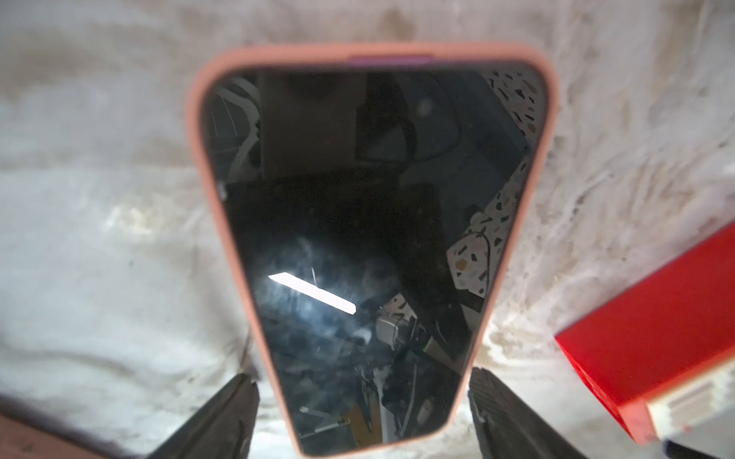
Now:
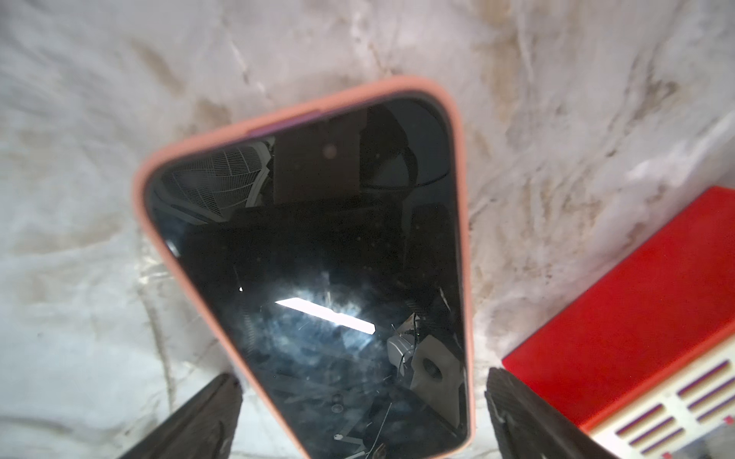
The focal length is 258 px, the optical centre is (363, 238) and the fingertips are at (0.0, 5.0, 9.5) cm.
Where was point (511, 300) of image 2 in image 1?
[584, 279]
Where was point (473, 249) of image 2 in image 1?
[575, 224]
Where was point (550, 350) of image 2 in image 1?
[597, 332]
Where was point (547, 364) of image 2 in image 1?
[593, 345]
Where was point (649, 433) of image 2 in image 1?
[688, 408]
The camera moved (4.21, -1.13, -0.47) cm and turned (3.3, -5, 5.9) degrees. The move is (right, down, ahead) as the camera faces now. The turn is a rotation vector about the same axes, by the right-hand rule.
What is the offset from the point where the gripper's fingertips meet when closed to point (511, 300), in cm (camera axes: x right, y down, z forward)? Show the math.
Match in image 1: (584, 279)
Lens distortion: small
Corrected for the turn = (584, 279) rotated by (-3.3, 5, -5.9) degrees = (633, 272)
Parallax in x = 633 − 511 = 122 px
Pixels from centre = 633 − 363 = 270 px
Depth = (focal length × move right − pixels from centre × move ahead) / parallax = (258 × 4.21 − 270 × (-0.47)) / 122 = (1086.18 − (-126.9)) / 122 = 1213.08 / 122 = 9.9 cm
Right of the camera = (x − centre x) × depth / focal length = (511 − 363) × 9.9 / 258 = 5.7 cm
Down from the camera = (y − centre y) × depth / focal length = (300 − 238) × 9.9 / 258 = 2.4 cm
From the fingertips = (right, down, depth) − fingertips = (5.7, 2.4, 9.9) − (0.0, 5.0, 9.5) = (5.7, -2.6, 0.4) cm
Between the fingers? no
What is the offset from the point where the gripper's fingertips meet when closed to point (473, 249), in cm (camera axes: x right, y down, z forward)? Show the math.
Match in image 1: (575, 224)
Lens distortion: small
Corrected for the turn = (575, 224) rotated by (-3.3, 5, -5.9) degrees = (613, 214)
Parallax in x = 613 − 473 = 140 px
Pixels from centre = 613 − 363 = 250 px
Depth = (focal length × move right − pixels from centre × move ahead) / parallax = (258 × 4.21 − 250 × (-0.47)) / 140 = (1086.18 − (-117.5)) / 140 = 1203.68 / 140 = 8.6 cm
Right of the camera = (x − centre x) × depth / focal length = (473 − 363) × 8.6 / 258 = 3.7 cm
Down from the camera = (y − centre y) × depth / focal length = (249 − 238) × 8.6 / 258 = 0.4 cm
From the fingertips = (right, down, depth) − fingertips = (3.7, 0.4, 8.6) − (0.0, 5.0, 9.5) = (3.7, -4.6, -0.9) cm
Between the fingers? no
